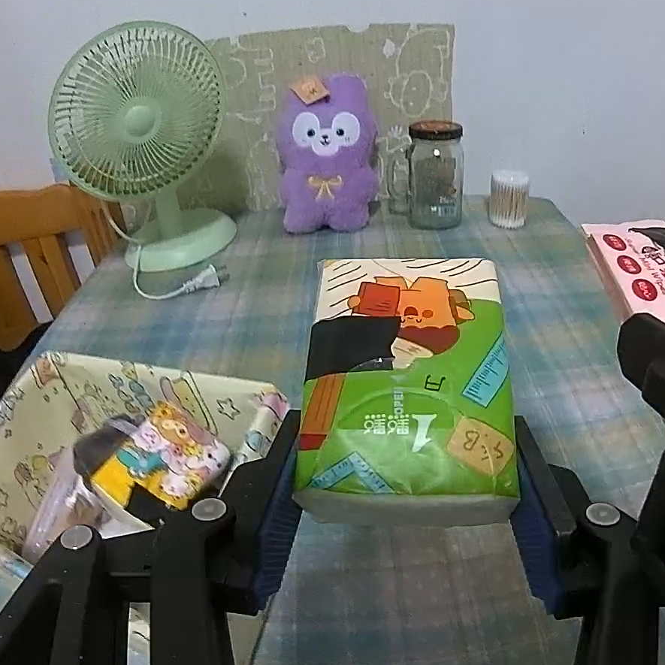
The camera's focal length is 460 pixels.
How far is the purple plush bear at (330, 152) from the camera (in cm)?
63.0
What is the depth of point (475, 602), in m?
0.225
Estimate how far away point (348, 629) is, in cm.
21.2
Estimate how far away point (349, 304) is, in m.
0.123
